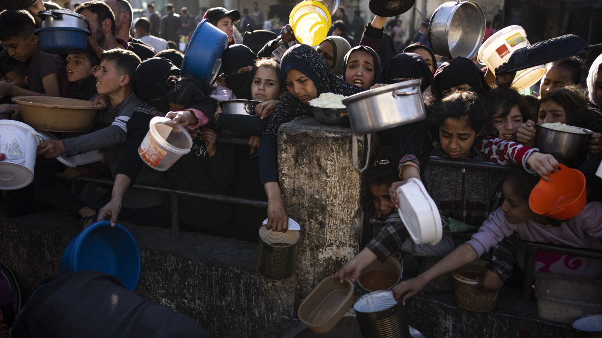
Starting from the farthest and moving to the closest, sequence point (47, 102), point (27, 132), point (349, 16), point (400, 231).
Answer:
point (349, 16)
point (47, 102)
point (27, 132)
point (400, 231)

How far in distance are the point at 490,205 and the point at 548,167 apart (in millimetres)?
508

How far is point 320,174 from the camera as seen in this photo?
2.58 metres

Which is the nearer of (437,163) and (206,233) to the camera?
(437,163)

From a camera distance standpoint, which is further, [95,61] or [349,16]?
[349,16]

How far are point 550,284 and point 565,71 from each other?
78.5 inches

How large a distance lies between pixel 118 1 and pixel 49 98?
2193 mm

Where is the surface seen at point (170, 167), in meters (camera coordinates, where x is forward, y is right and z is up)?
(3.27, -0.93, 0.01)

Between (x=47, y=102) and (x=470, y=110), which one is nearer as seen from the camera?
(x=470, y=110)

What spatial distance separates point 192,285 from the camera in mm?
3066

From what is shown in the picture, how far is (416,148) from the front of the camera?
2.52 metres

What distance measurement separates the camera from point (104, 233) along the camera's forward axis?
2.99m

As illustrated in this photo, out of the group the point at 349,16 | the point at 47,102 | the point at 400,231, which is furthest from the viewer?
the point at 349,16

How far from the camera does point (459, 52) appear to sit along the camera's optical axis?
14.2 feet

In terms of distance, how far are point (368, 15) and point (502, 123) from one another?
1623 centimetres

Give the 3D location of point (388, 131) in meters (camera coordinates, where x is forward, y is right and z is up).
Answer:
(2.69, 0.52, 0.22)

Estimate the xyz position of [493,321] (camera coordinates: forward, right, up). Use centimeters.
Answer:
(242, 102, -81)

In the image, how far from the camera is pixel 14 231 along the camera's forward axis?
370cm

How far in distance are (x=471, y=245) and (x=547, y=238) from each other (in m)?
0.40

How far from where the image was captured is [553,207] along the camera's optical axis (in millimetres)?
2111

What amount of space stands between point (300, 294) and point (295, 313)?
13 cm

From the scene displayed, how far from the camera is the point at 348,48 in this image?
4.55 metres

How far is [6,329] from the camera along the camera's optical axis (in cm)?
230
